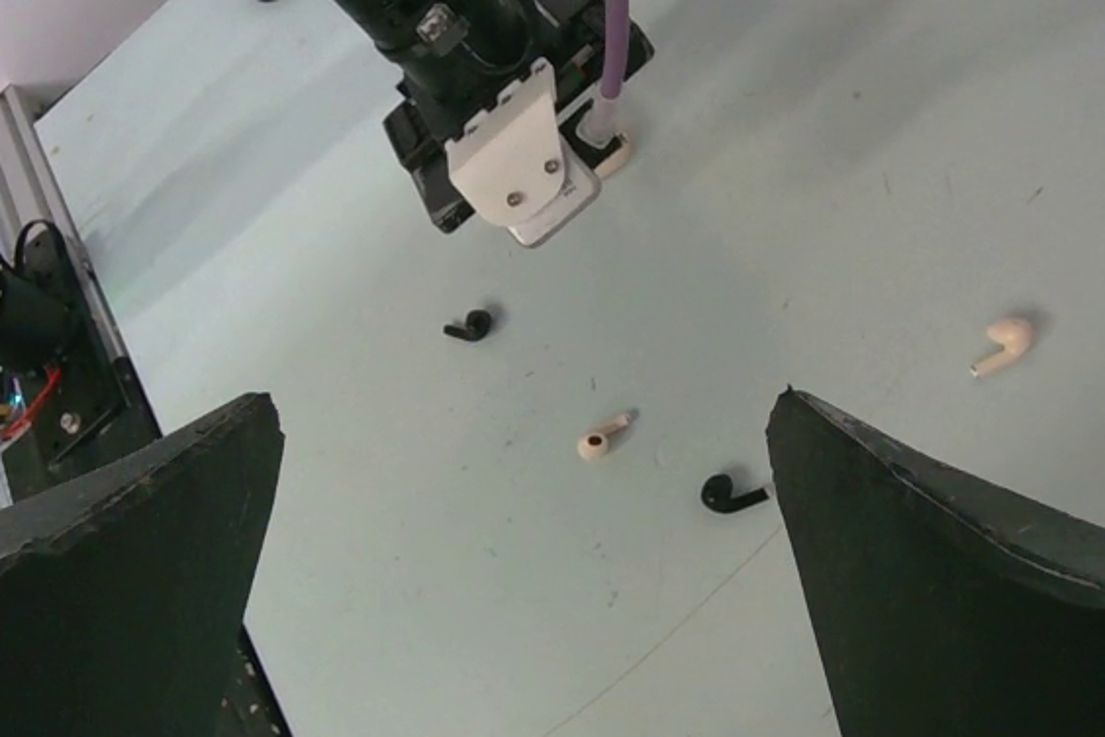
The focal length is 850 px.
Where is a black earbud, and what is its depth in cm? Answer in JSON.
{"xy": [723, 502], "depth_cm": 40.1}
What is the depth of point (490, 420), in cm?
46.9
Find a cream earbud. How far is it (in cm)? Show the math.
Pixel: (1006, 332)
Opposite edges: (973, 373), (1025, 321)
Apparent span = √((1025 − 973)² + (373 − 321)²) = 74 px
Real span ≈ 3.3 cm
Distance = focal length × real span ÷ apparent span = 850 × 3.3 ÷ 74 = 37.9 cm
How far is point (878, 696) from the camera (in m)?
0.104
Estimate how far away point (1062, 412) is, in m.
0.365
